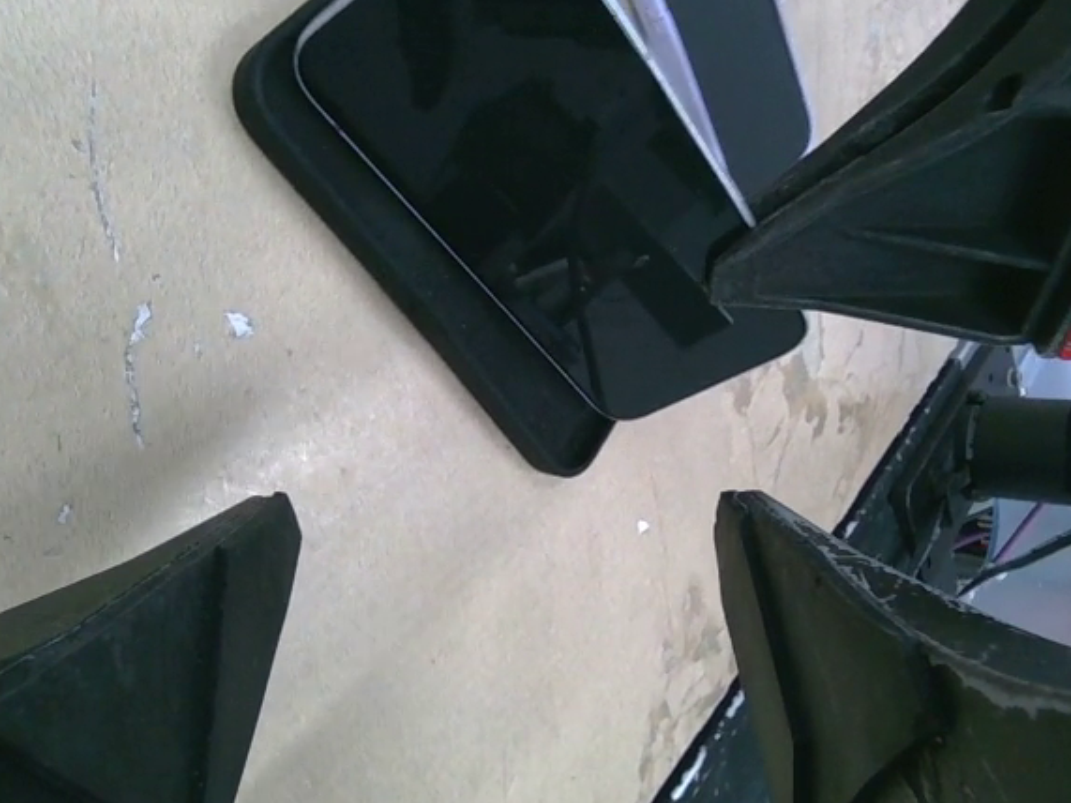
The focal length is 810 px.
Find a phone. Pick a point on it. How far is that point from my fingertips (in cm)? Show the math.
Where the fingertips would meet: at (507, 512), depth ~ 14.8 cm
Phone: at (475, 72), depth ~ 18.2 cm
Ahead = object depth - fingertip depth = 18.2 - 14.8 = 3.4 cm
Right of the fingertips ~ -0.9 cm
Down from the fingertips ~ -9.3 cm
Total distance = sqrt(ahead**2 + right**2 + down**2) = sqrt(3.4**2 + (-0.9)**2 + (-9.3)**2) = 9.9 cm
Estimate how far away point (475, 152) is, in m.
0.20
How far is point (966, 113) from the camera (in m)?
0.17
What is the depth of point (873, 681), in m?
0.08
